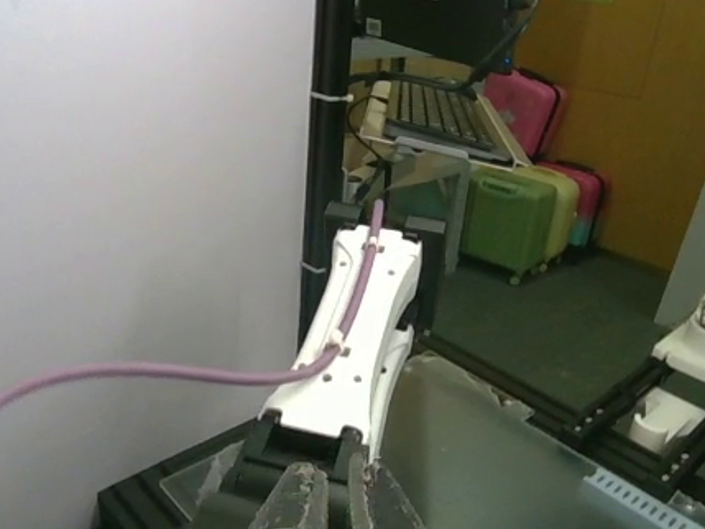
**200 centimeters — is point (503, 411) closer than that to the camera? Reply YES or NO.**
YES

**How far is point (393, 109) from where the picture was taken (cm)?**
77.5 centimeters

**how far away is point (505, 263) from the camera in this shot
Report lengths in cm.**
317.2 centimeters

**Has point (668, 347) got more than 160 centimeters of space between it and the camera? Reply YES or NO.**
NO

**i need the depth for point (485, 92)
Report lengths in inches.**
142.4 inches

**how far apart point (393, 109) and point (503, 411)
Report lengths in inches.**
17.5 inches

